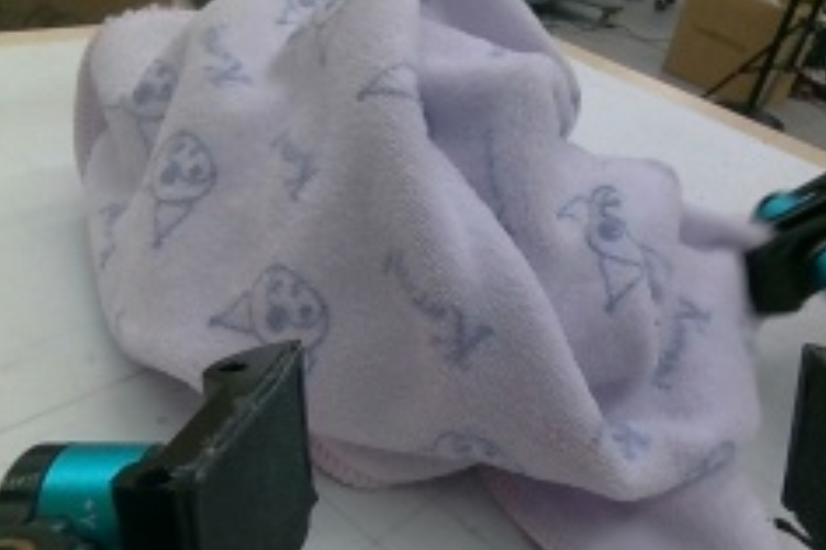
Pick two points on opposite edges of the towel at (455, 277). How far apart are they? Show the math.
True size ~ 23.9 cm
Edge pixels: (137, 11), (776, 546)
Size in pixels = sqrt((776 - 137)**2 + (546 - 11)**2) = 833 px
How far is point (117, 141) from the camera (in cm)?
21.0
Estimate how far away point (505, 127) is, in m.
0.16
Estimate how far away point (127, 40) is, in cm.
22.4
